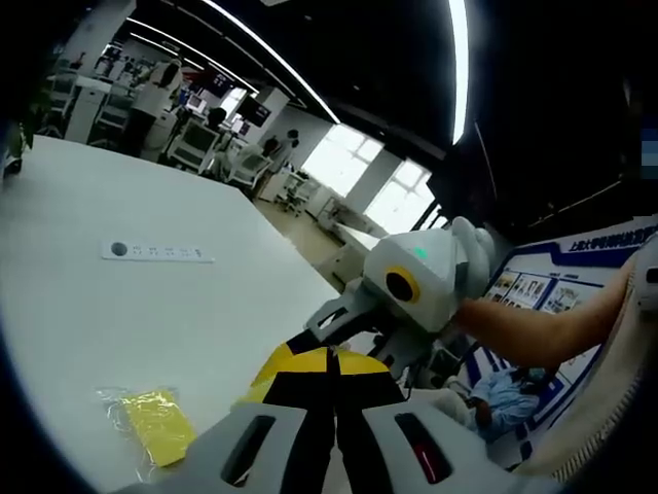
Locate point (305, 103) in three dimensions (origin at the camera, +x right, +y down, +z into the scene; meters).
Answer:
(-0.793, -4.257, 5.410)

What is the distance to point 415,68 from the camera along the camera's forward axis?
202.6 centimetres

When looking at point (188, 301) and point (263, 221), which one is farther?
point (263, 221)

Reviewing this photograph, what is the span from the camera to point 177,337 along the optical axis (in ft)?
0.860

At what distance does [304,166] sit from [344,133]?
4.760 feet

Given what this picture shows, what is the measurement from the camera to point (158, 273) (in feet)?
1.082

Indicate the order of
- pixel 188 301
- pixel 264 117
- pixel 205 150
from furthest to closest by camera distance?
pixel 264 117, pixel 205 150, pixel 188 301

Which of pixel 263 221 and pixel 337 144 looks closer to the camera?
pixel 263 221

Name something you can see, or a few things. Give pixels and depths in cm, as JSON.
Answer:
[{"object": "white power strip", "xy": [156, 250], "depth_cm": 36.7}]

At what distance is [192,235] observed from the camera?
1.674 feet

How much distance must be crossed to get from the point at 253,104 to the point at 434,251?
3.789 m

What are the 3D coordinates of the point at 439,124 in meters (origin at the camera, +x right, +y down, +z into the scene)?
(1.828, -2.104, 2.962)

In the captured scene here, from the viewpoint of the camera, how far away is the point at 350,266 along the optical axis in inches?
124.90

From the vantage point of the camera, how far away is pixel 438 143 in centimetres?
351.5

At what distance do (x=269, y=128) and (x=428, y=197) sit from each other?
16.982 ft

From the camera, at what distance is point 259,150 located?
2.612 metres

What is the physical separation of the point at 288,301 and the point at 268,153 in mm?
2796

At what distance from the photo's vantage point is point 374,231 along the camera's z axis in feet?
15.963
